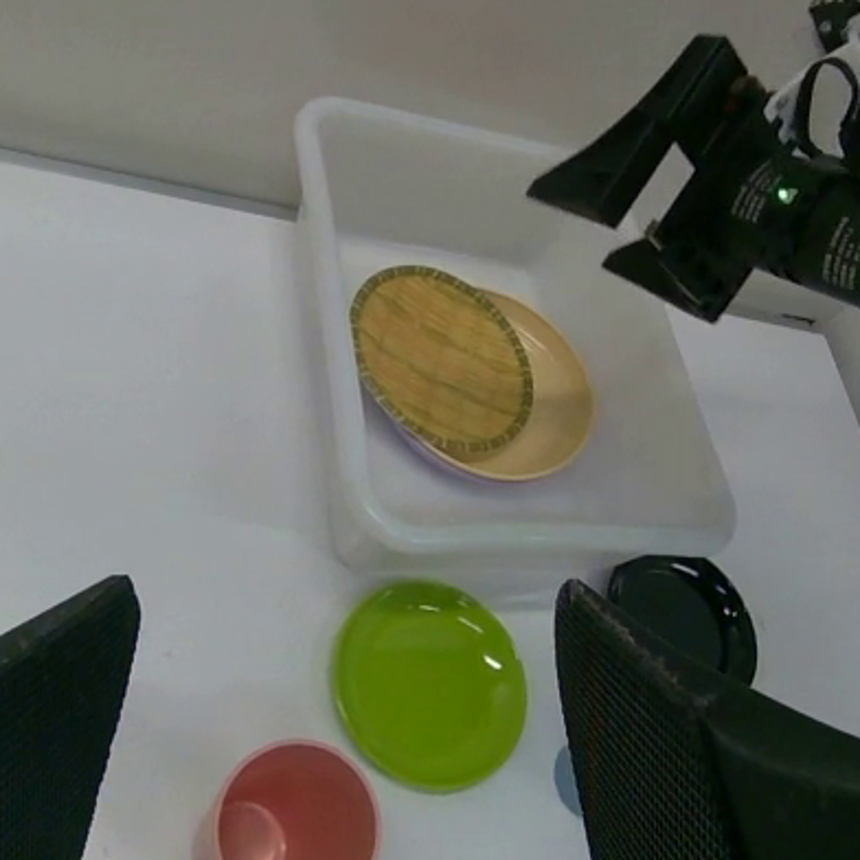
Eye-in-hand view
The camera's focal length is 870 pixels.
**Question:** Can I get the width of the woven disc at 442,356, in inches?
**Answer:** It measures about 7.0 inches.

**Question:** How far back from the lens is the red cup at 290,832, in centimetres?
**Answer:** I'd say 50.7 centimetres.

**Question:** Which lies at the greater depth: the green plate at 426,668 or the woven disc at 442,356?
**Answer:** The woven disc is farther.

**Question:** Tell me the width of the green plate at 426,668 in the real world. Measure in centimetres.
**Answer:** 14.9 centimetres, roughly.

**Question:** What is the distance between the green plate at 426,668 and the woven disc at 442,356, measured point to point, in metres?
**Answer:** About 0.264 metres apart.

